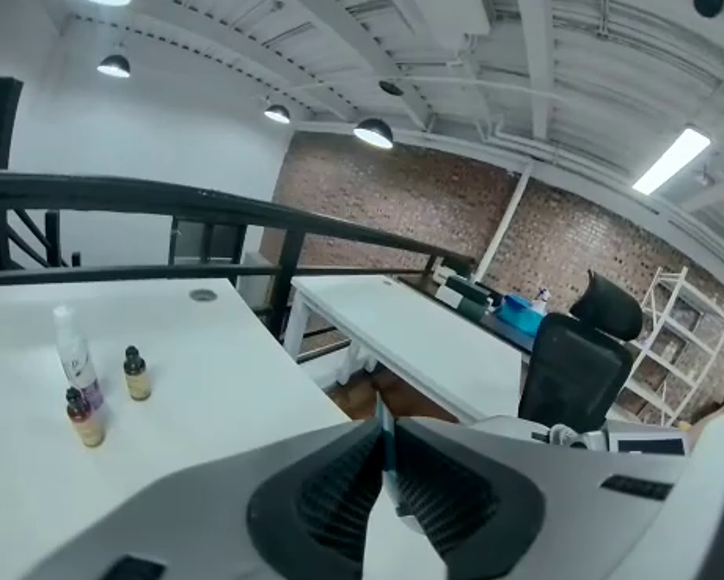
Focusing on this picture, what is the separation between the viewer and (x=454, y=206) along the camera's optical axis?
346.0 cm

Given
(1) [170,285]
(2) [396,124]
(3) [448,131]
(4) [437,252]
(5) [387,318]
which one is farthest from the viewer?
(2) [396,124]

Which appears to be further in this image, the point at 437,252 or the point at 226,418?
the point at 437,252

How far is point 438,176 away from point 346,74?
89.28 inches

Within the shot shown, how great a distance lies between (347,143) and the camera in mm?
4659

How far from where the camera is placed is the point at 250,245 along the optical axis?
240.75 inches

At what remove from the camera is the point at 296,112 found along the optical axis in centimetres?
503.5

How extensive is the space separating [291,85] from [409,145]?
2327mm

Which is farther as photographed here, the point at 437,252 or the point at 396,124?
the point at 396,124

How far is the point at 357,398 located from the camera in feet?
4.79

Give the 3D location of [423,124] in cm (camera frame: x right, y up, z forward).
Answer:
(97.4, 276.1, 341.5)

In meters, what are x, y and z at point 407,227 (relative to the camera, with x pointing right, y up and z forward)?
(0.776, 1.089, 3.964)

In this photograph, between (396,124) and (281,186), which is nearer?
(396,124)

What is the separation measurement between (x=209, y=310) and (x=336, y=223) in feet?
1.98

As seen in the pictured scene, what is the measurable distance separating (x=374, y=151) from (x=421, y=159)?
3.484ft

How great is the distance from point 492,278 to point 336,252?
3.05 metres

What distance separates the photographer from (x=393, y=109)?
12.377 ft

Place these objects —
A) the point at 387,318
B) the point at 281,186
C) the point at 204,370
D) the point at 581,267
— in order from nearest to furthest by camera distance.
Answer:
the point at 204,370 → the point at 387,318 → the point at 581,267 → the point at 281,186

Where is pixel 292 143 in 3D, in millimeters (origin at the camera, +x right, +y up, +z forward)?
(-1890, 3884, 5704)

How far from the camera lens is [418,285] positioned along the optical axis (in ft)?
4.82

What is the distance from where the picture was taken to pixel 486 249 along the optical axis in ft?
10.55

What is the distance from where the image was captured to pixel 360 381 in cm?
161.6

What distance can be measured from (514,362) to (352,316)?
656mm
